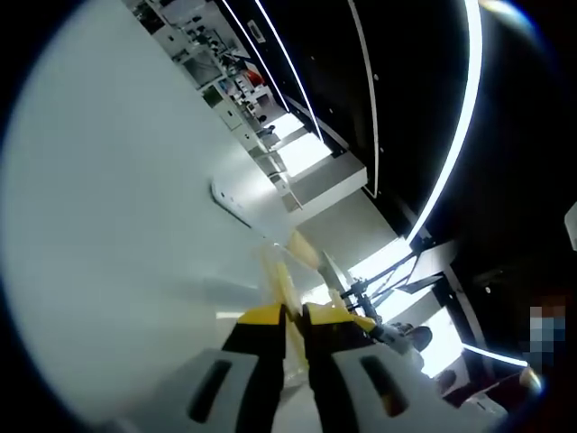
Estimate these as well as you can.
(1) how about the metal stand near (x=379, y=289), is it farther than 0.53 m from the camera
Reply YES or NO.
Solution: YES.
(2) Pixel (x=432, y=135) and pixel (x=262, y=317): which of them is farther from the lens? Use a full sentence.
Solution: Of pixel (x=432, y=135) and pixel (x=262, y=317), the more remote from the camera is pixel (x=432, y=135).
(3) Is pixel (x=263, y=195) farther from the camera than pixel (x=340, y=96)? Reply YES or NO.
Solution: NO.
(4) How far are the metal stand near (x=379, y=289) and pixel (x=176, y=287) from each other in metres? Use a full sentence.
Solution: The Euclidean distance from the metal stand near (x=379, y=289) to pixel (x=176, y=287) measures 1.08 m.
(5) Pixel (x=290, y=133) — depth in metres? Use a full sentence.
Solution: Measured from the camera, pixel (x=290, y=133) is 6.17 m away.
